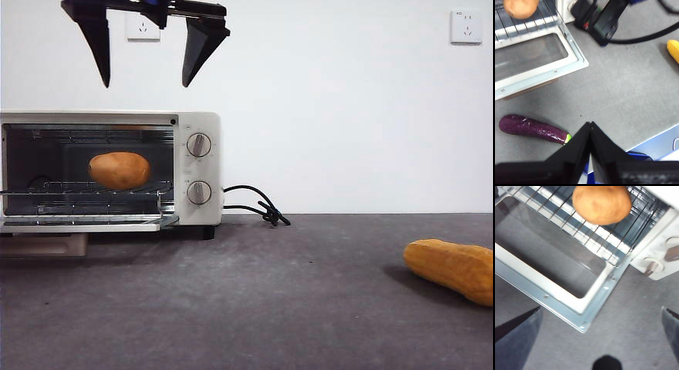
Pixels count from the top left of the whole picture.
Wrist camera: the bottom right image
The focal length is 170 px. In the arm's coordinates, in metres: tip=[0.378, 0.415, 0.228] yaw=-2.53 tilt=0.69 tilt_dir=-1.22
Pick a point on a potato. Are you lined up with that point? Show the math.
Potato: at (602, 203)
Where the gripper would land, going straight down: (583, 320)
Gap right in the picture ≈ 0.007 m
Gap up in the picture ≈ 0.143 m
Picture right, in the arm's axes = (cos(yaw), sin(yaw)) = (cos(-2.53), sin(-2.53)) = (-0.819, -0.574)
Picture up, in the arm's axes = (-sin(yaw), cos(yaw)) = (0.574, -0.819)
Move = gap right * picture right + gap up * picture up = 0.007 * (-0.819, -0.574) + 0.143 * (0.574, -0.819) = (0.076, -0.121) m
Target = tip + move = (0.378, 0.415) + (0.076, -0.121) = (0.454, 0.294) m
Length of the move = sqrt(0.076^2 + (-0.121)^2) = 0.143 m
Lined up (within 0.02 m)? 0.143 >= 0.02, so no
